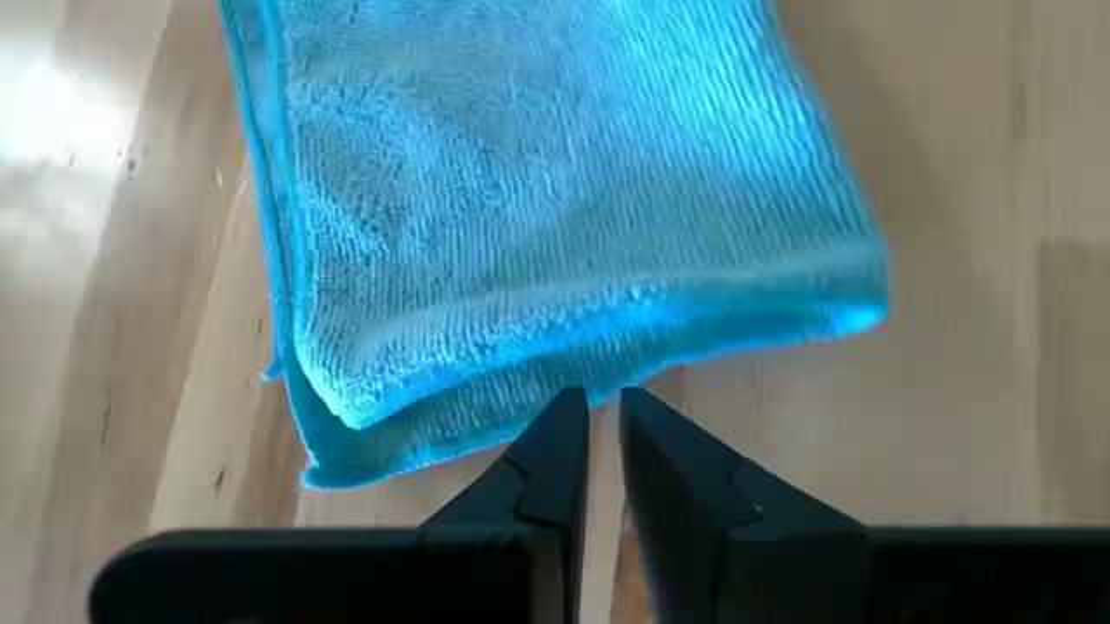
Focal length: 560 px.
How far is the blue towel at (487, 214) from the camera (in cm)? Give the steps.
Real size ≈ 15.1 cm
Opposite edges: (265, 246), (847, 163)
Size in pixels = √((847 − 265)² + (246 − 163)²) = 588 px
Depth = focal length × real size ÷ size in pixels = 560 × 15.1 ÷ 588 = 14.4 cm
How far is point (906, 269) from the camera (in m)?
0.144
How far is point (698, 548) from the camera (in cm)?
6.4
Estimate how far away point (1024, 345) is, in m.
0.136
